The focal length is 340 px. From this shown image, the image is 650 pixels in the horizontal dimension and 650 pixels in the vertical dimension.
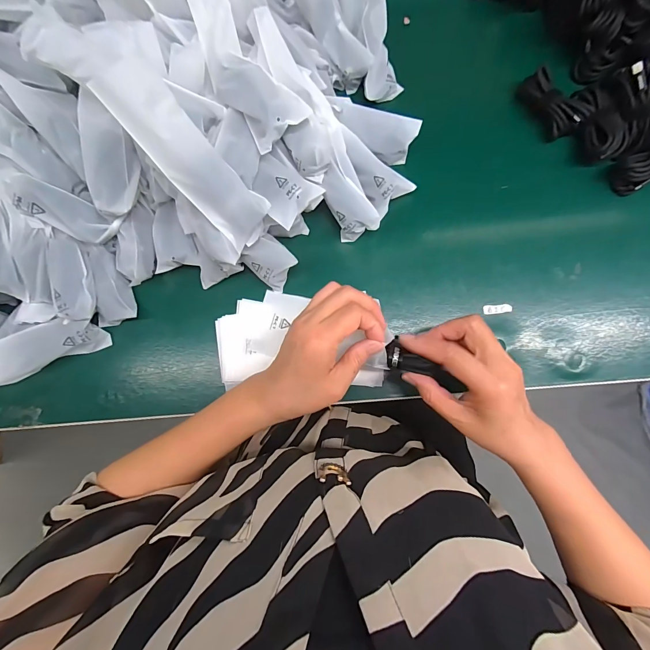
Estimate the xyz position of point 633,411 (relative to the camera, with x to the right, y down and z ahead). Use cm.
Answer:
(94.4, 26.4, 102.6)

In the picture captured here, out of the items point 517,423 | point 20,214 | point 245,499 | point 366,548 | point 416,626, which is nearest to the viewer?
point 416,626

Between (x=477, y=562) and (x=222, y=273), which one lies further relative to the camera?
(x=222, y=273)

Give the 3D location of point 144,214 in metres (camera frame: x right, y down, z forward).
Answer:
(-0.193, -0.118, 0.360)

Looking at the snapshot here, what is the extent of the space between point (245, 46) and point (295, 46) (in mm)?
49

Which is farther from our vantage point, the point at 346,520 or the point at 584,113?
the point at 584,113

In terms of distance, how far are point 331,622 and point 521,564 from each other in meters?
0.136

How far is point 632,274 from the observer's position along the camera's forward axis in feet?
1.148

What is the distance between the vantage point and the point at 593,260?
354 millimetres

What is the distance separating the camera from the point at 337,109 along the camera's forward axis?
1.178ft

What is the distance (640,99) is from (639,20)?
90 millimetres

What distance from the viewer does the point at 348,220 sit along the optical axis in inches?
13.76

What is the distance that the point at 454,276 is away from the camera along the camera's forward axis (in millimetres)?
371

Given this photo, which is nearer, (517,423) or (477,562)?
(477,562)

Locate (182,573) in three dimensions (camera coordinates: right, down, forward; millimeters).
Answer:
(-81, 141, 190)

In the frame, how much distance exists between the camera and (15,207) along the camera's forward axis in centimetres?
32.4

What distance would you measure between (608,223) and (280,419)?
15.53 inches

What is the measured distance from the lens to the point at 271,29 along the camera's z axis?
309mm

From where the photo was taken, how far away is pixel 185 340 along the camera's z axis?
15.10 inches

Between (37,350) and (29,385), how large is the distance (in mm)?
63

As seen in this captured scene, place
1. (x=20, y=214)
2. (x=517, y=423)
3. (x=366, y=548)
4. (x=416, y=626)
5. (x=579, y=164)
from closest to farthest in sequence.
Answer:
(x=416, y=626) < (x=366, y=548) < (x=517, y=423) < (x=20, y=214) < (x=579, y=164)

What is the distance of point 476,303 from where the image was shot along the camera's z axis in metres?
0.359

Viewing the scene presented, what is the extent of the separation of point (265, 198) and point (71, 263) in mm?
212
